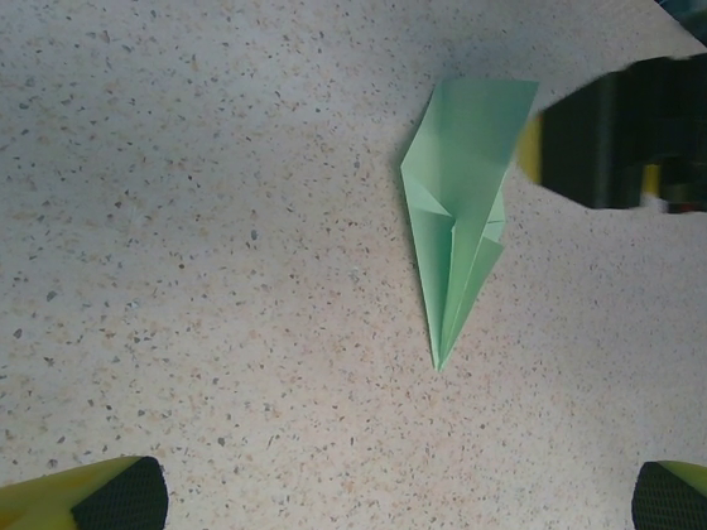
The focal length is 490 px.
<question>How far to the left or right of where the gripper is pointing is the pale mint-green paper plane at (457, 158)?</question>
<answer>Right 1.5 inches.</answer>
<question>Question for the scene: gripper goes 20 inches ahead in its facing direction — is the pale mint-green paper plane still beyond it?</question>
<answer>Nope.</answer>
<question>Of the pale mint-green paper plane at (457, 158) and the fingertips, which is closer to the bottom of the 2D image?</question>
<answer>The fingertips.</answer>
